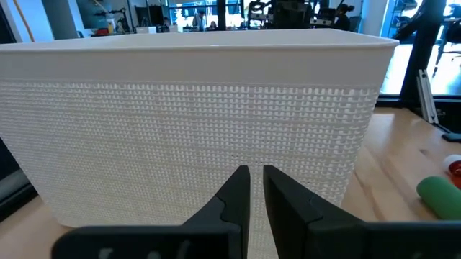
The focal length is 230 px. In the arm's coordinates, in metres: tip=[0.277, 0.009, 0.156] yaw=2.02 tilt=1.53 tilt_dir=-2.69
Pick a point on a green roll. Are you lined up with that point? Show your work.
Green roll: pixel (439, 193)
Where the gripper would land if lowered vertically: below the image
Offset right in the image ≈ 0.248 m
Offset up in the image ≈ 0.146 m
Image right, in the arm's axes = (cos(yaw), sin(yaw)) = (cos(2.02), sin(2.02)) = (-0.434, 0.901)
Image up, in the arm's axes = (-sin(yaw), cos(yaw)) = (-0.901, -0.434)
Move = offset right * image right + offset up * image up = 0.248 * (-0.434, 0.901) + 0.146 * (-0.901, -0.434) = (-0.239, 0.160) m
Target = tip + move = (0.277, 0.009) + (-0.239, 0.160) = (0.038, 0.169) m
Distance to move = sqrt((-0.239)^2 + 0.160^2) = 0.288 m
Lined up (within 0.02 m)? 0.288 >= 0.02, so no
